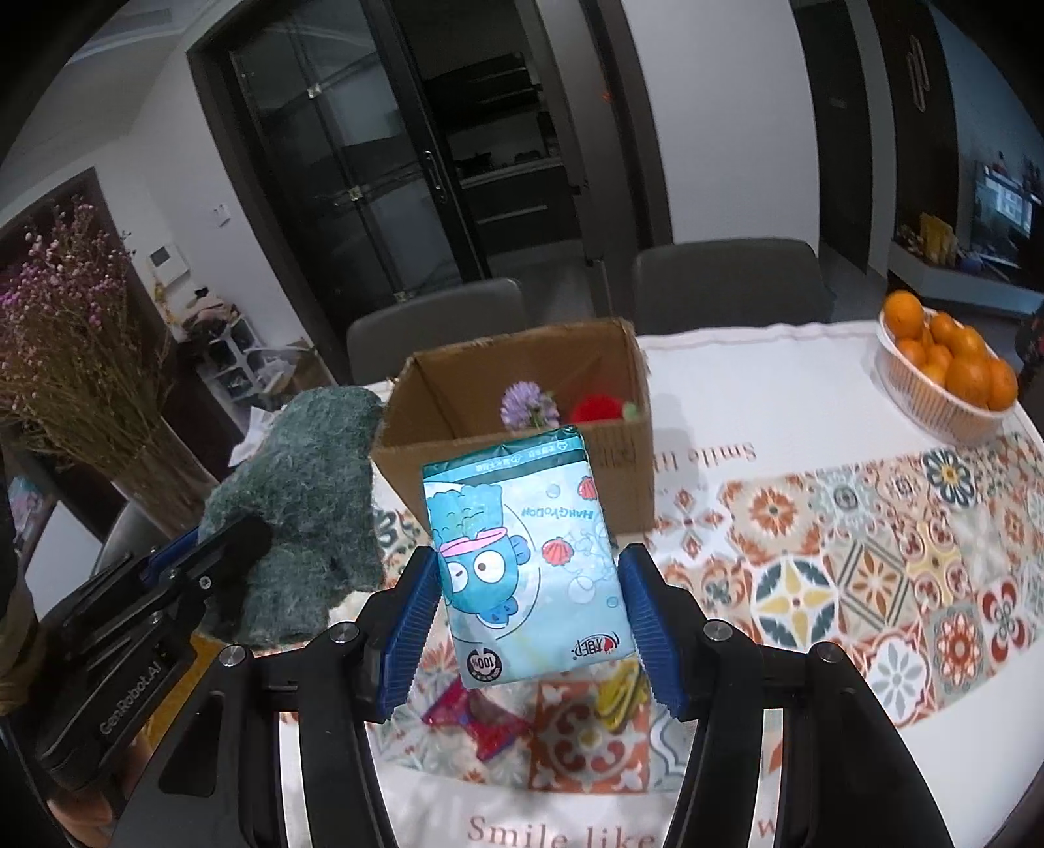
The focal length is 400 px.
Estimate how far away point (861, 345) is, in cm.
46.3
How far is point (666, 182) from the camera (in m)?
1.042
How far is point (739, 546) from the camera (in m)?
0.333
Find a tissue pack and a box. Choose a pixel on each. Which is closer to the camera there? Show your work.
Tissue pack: at (527, 569), depth: about 10.7 cm
Box: at (444, 404), depth: about 46.4 cm
Depths: 10.7 < 46.4
Closer to the camera: tissue pack
